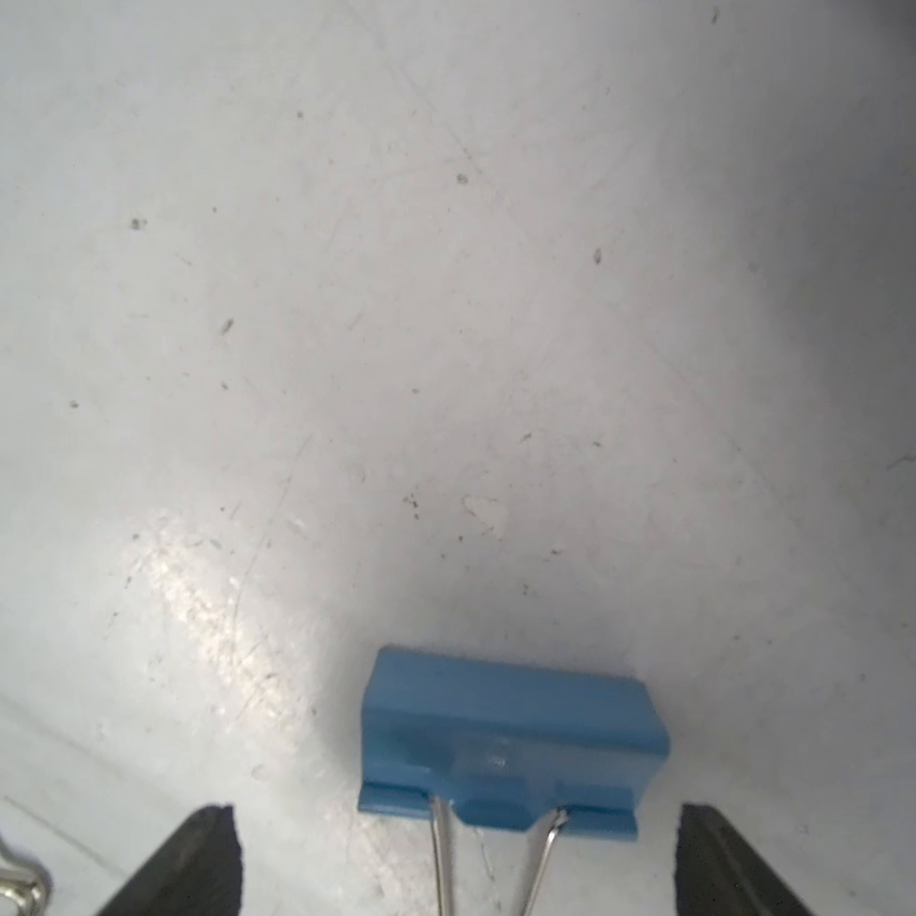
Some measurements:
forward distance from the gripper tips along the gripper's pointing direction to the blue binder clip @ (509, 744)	1.4 cm
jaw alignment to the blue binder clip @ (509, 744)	0.8 cm to the right and 0.4 cm up
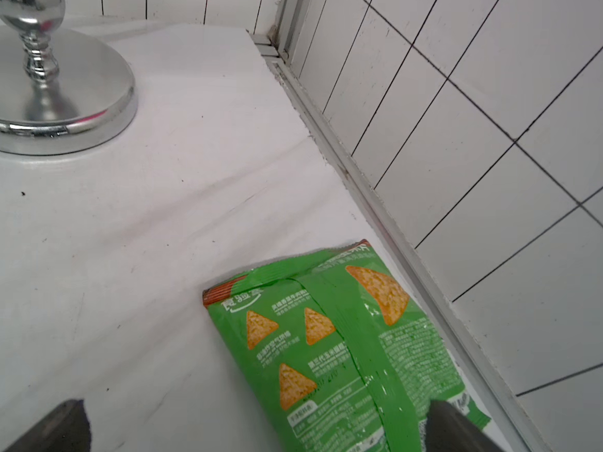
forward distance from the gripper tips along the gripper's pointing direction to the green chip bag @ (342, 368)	7.0 cm
